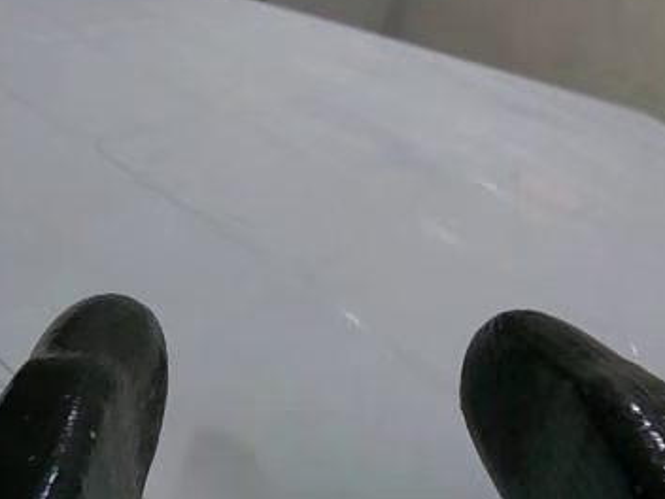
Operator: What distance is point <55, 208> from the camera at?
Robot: ~24.9 cm.
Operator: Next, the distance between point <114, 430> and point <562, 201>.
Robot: ~43.5 cm.
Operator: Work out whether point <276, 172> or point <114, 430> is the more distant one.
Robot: Point <276, 172>.
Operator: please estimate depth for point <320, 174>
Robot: ~36.9 cm.
